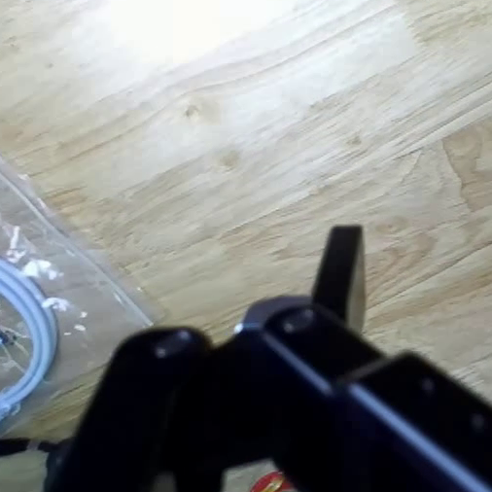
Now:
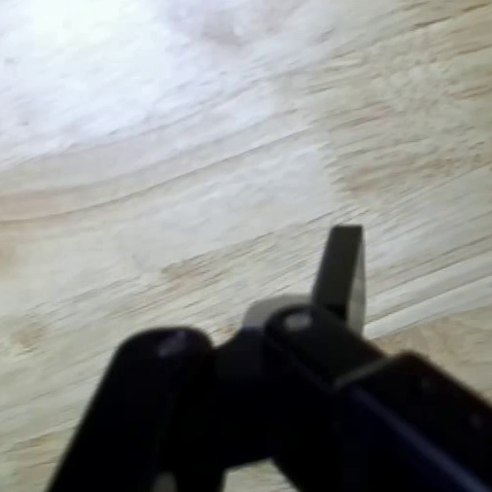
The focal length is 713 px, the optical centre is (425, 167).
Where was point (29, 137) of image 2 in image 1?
[222, 29]
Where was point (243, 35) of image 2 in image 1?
out of view
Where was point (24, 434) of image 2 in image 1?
[231, 225]
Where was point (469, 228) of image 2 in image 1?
out of view
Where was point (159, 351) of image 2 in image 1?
on the gripper
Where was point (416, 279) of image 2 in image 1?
[470, 94]
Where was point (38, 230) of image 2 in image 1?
[231, 89]
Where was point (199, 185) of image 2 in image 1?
[330, 48]
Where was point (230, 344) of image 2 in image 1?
on the gripper
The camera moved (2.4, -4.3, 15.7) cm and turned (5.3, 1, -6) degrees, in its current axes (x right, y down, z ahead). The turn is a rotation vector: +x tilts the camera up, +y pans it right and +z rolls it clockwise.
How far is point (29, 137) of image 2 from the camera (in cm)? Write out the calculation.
Same point in image 1: (222, 29)
Lens distortion: small
With the camera's turn undone = (222, 29) rotated by (-5.3, -1, 6) degrees = (224, 75)
Parallax in x = 224 − 29 = 195 px
Pixels from centre = 224 − 425 = -201 px
Depth = (focal length × move right − pixels from centre × move ahead) / parallax = (713 × 2.4 − (-201) × 15.7) / 195 = (1711.2 − (-3155.7)) / 195 = 4866.9 / 195 = 25.0 cm
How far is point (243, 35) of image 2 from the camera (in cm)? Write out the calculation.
Same point in image 1: out of view, so can't triangulate
Depth ≈ 23.9 cm
